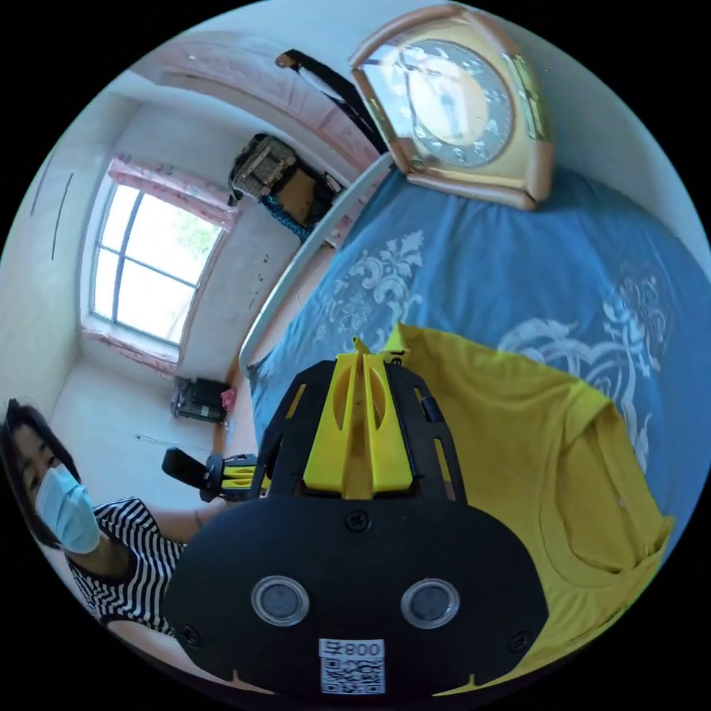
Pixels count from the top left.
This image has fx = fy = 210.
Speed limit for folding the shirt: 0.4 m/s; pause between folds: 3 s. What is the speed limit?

The speed limit is 0.4 m/s.

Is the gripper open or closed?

Closed, or very nearly so.

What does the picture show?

A fisheye view of a gripper over a yellow shirt on a blue bedspread, with a clock and a masked person in the room.

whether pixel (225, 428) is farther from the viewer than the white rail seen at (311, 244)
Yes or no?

Yes

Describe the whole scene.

A black and yellow gripper is held over a bed with a blue patterned cover, where a yellow shirt is laid out near a clock. A person in a face mask and striped top is at the left, with a second gripper close by. Behind them is a pale room with a window and pink curtain trim.

